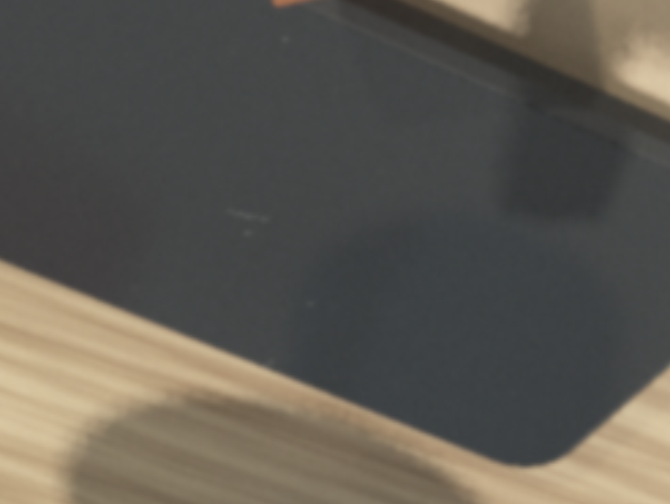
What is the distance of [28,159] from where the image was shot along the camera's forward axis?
0.493 ft

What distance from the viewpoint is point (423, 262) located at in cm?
15.1

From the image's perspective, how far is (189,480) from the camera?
218 millimetres

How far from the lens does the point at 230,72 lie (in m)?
0.134

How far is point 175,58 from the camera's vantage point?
134 millimetres

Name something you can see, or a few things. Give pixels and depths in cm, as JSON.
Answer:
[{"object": "phone", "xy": [227, 137], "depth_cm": 14.1}]

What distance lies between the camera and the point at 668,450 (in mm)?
182

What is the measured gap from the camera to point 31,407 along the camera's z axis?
210 millimetres
